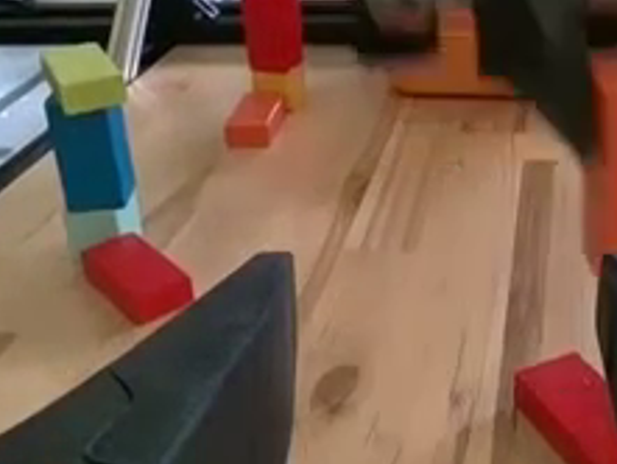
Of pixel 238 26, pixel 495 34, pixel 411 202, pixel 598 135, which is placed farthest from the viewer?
pixel 238 26

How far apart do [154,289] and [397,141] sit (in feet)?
0.71

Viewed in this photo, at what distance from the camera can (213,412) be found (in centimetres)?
7.3

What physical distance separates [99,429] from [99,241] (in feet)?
1.39

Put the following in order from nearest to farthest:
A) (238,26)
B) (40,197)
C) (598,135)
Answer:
(598,135) < (40,197) < (238,26)

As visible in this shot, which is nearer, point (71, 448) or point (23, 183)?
point (71, 448)

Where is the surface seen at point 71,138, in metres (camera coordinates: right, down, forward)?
(-0.115, -0.047, 0.450)

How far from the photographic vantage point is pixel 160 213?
1.743ft

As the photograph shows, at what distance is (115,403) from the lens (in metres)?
0.07

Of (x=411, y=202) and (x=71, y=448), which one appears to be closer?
(x=71, y=448)

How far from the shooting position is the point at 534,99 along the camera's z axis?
28.4 centimetres

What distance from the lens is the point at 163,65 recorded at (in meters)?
0.76

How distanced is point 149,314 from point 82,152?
88mm

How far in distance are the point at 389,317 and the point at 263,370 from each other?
13.20 inches

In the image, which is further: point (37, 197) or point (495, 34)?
point (37, 197)

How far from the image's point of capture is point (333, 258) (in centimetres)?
46.9

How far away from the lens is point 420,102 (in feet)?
2.10

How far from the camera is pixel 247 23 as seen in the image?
2.061 feet

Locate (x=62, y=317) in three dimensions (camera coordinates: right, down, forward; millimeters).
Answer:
(-115, 39, 448)

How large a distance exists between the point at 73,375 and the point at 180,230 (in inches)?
5.01

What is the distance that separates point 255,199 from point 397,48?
21.1 cm

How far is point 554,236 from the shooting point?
18.35 inches

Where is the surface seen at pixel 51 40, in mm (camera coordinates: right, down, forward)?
(-240, -181, 859)
